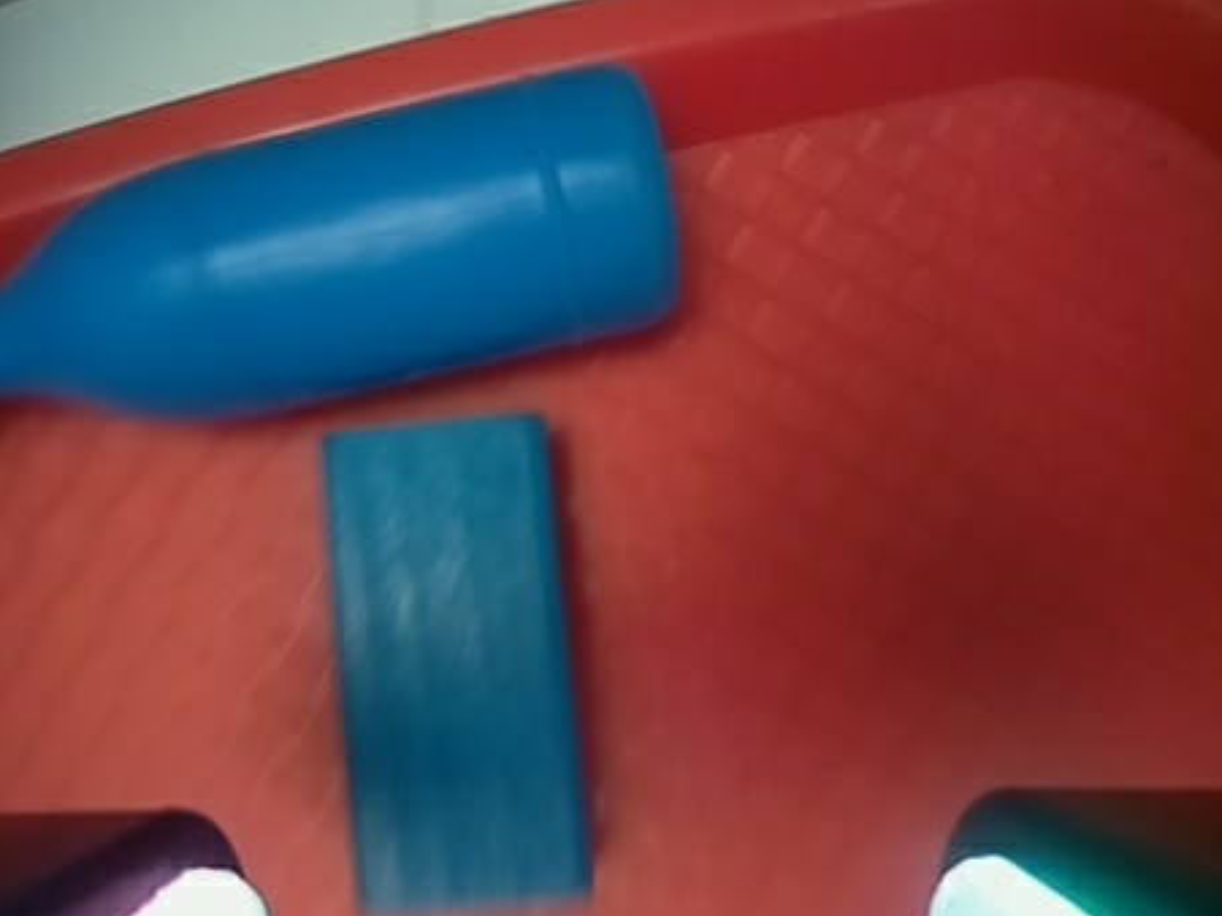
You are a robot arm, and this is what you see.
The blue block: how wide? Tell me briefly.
Side to side, the width of the blue block is about 1 inch.
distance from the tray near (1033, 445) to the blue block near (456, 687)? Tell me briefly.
From the tray near (1033, 445) to the blue block near (456, 687) it is 3 inches.
